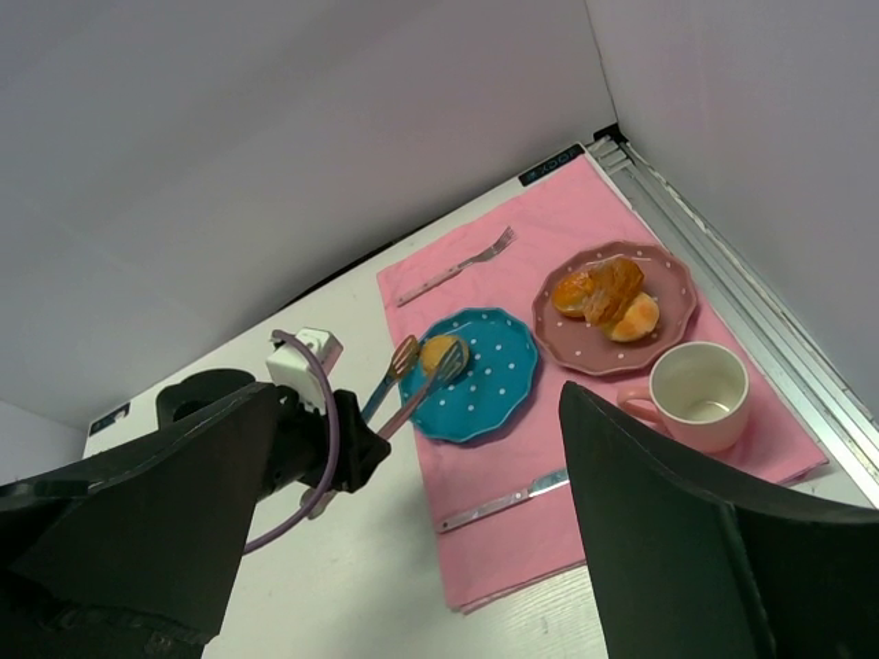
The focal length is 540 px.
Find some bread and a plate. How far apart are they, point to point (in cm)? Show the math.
Bread: at (639, 319), depth ≈ 60.4 cm
Plate: at (578, 346), depth ≈ 65.8 cm
Difference across the image ≈ 6.3 cm
Depth difference = 65.8 − 60.4 = 5.4 cm
Straight-line distance = √(difference across the image² + depth difference²) = √(6.3² + 5.4²) = 8.3 cm
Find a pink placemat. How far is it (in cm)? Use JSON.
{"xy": [511, 549], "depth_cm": 57.3}
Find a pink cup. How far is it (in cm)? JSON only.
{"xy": [697, 391], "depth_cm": 53.6}
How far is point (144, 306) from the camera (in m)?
0.943
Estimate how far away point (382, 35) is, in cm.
69.5
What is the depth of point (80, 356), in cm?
98.0
